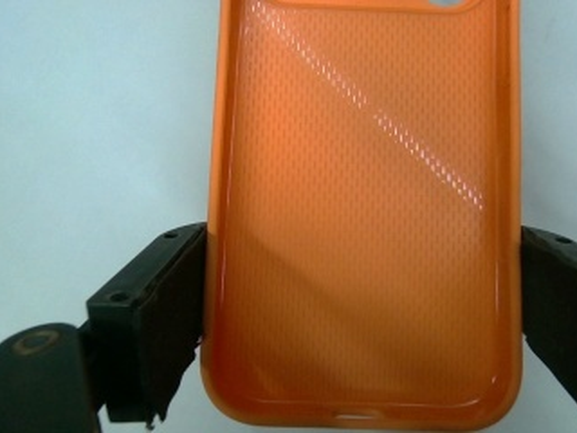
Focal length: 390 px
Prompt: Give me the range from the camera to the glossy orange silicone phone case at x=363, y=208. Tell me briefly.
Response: Estimated at 8.9 cm.

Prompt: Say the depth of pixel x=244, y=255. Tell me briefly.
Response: Roughly 9.0 cm.

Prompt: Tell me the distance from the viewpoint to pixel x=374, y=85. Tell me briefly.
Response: Looks like 9.1 cm.

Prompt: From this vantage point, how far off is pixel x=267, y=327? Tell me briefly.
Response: Approximately 8.8 cm.

